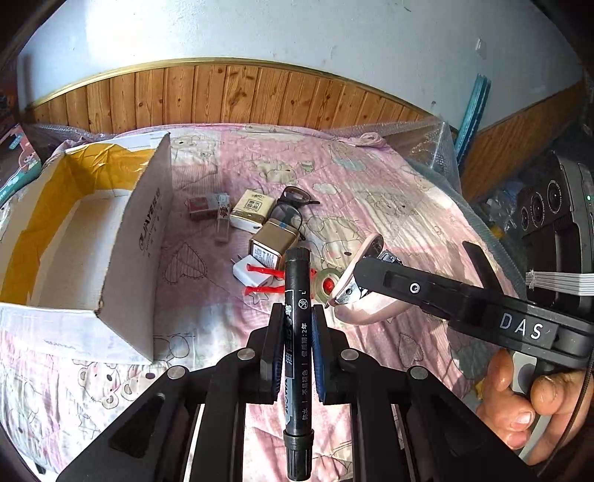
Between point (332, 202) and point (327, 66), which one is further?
point (327, 66)

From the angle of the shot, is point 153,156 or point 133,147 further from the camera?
point 133,147

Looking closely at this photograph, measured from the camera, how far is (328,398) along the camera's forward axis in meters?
0.065

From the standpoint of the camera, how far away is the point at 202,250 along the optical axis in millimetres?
299

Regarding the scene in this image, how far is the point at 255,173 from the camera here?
1.506 feet

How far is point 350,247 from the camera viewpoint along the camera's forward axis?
0.372 metres

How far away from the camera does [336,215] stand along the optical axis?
0.423 m

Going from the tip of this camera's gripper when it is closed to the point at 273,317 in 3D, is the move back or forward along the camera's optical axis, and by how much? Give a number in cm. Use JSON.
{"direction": "back", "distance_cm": 2.6}

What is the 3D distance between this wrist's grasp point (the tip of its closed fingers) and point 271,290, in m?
0.146

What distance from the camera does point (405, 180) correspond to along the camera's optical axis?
64.2 centimetres

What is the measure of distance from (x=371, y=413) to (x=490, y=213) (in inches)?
70.86

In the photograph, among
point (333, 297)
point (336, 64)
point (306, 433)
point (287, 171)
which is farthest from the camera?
point (336, 64)

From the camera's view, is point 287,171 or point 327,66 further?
point 327,66

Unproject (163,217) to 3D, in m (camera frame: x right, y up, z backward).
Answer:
(-0.196, 0.051, -0.295)

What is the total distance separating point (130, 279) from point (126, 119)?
2.101ft

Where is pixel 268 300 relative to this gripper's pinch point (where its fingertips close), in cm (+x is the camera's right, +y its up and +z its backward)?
(-3.4, -2.6, -14.3)

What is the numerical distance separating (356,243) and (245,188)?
0.231 m

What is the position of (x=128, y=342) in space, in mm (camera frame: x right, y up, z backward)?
(-137, -74, -137)

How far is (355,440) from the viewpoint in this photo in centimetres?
4.6

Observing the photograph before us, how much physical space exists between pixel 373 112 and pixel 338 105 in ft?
0.480

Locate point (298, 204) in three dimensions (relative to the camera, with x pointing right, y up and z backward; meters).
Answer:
(0.003, 0.083, -0.396)

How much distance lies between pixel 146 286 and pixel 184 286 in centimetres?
5.6

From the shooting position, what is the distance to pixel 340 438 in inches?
6.81

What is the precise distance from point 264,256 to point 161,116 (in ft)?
1.954

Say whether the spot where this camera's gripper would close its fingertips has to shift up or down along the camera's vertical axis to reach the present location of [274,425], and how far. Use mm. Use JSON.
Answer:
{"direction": "down", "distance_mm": 136}

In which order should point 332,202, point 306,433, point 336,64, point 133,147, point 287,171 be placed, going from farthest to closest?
point 336,64 → point 287,171 → point 332,202 → point 133,147 → point 306,433

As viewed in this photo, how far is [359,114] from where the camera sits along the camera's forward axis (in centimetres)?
68.7
